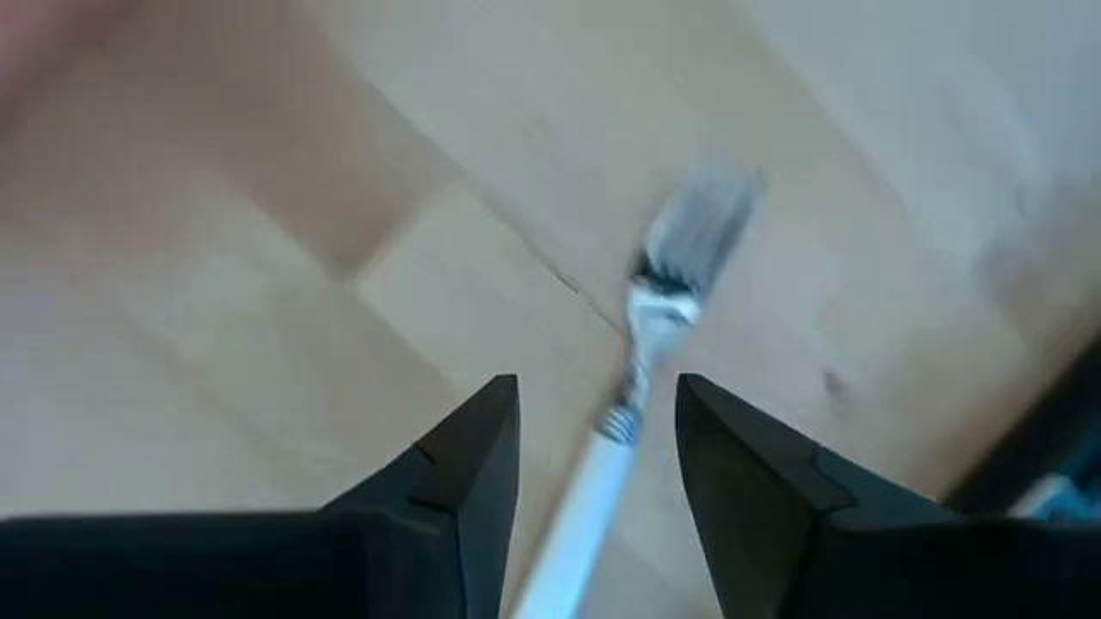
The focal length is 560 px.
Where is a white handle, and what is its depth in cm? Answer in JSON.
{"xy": [553, 594], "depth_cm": 16.5}
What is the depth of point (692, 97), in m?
0.17
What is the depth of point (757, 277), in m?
0.17
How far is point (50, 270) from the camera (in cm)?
15.8
